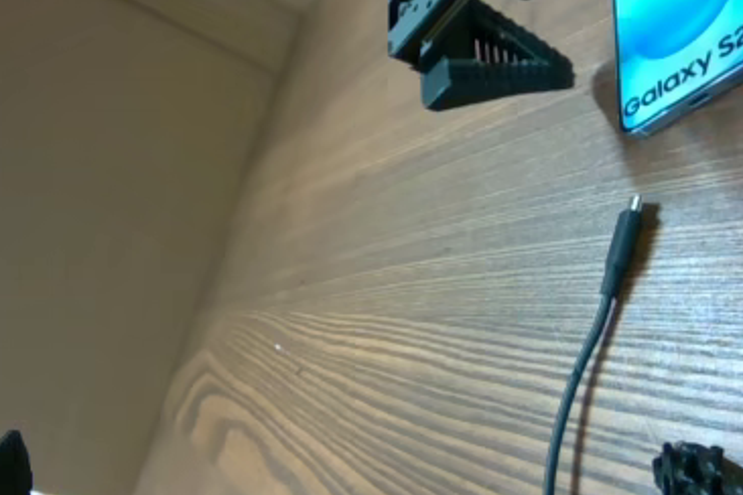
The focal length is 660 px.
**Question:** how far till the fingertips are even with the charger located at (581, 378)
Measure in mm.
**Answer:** 135 mm

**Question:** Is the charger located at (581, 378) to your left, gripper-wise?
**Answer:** No

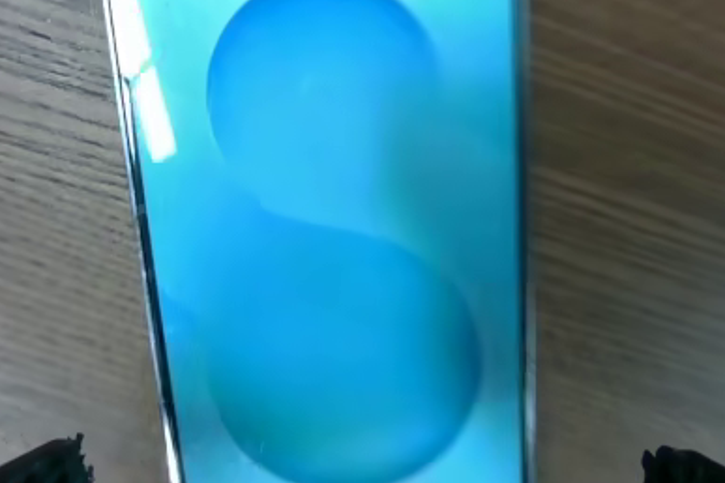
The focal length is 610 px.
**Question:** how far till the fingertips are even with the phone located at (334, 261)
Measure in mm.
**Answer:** 28 mm

